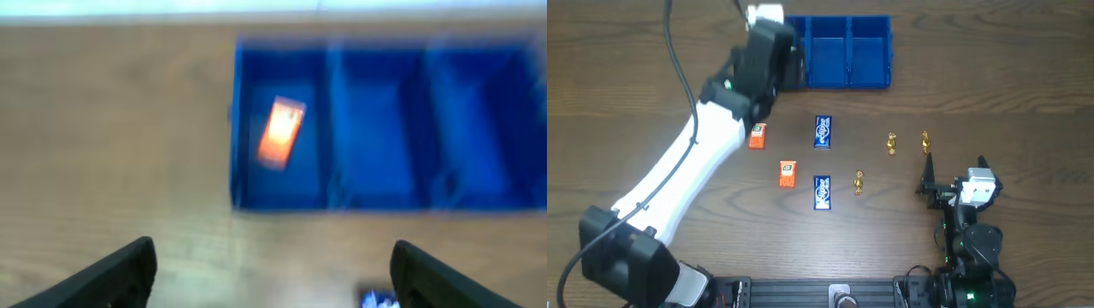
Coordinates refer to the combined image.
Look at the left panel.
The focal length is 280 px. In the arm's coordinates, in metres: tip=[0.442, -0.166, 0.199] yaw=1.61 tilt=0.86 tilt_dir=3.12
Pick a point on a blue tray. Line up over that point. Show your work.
Blue tray: at (375, 198)
Spot straight below the gripper: (263, 264)
Gap right in the picture ≈ 0.115 m
Gap up in the picture ≈ 0.070 m
Picture right, in the arm's axes = (cos(yaw), sin(yaw)) = (cos(1.61), sin(1.61)) = (-0.039, 0.999)
Picture up, in the arm's axes = (-sin(yaw), cos(yaw)) = (-0.999, -0.039)
Move = gap right × picture right + gap up × picture up = 0.115 × (-0.039, 0.999) + 0.070 × (-0.999, -0.039) = (-0.074, 0.112) m
Target = tip + move = (0.442, -0.166) + (-0.074, 0.112) = (0.368, -0.054) m
Length of the move = √((-0.074)² + 0.112²) = 0.134 m
Lined up already (within 0.02 m)? 0.134 ≥ 0.02, so no
